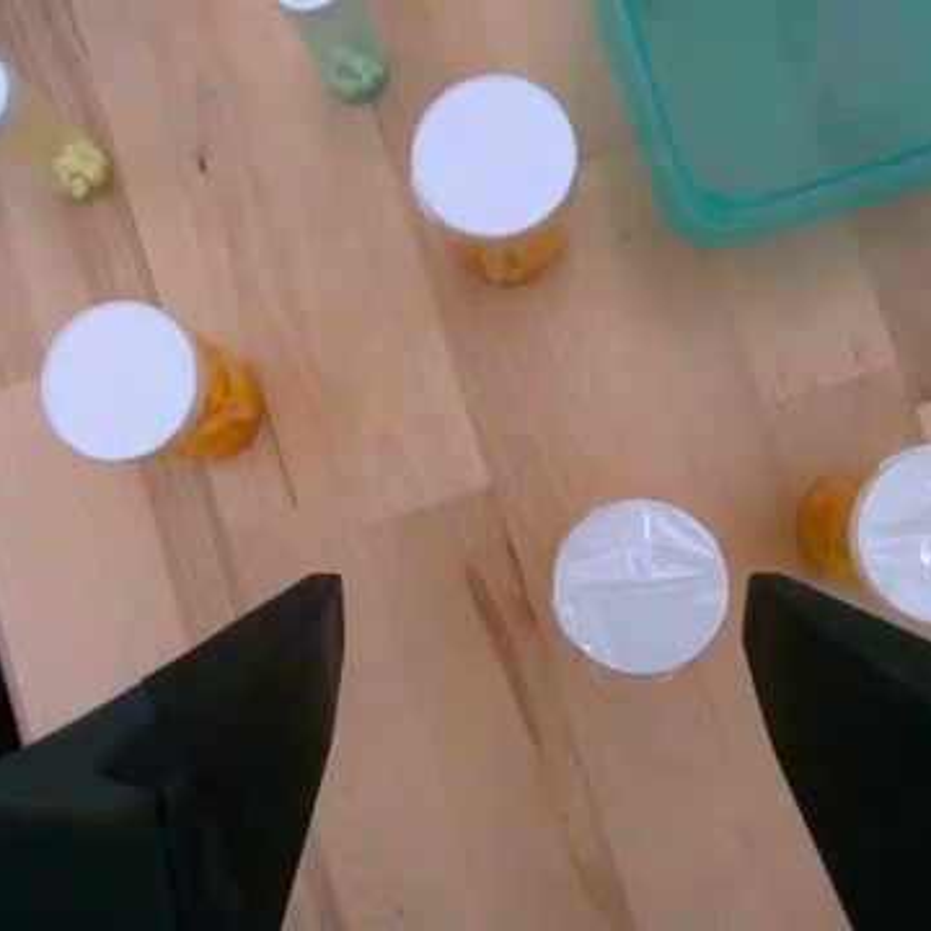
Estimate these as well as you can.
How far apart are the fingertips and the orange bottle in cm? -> 13.7 cm away.
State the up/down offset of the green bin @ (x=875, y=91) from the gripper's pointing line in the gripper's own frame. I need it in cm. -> Roughly 7.6 cm up.
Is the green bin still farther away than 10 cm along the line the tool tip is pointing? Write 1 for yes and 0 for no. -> 1
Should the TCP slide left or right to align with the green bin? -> My answer: right.
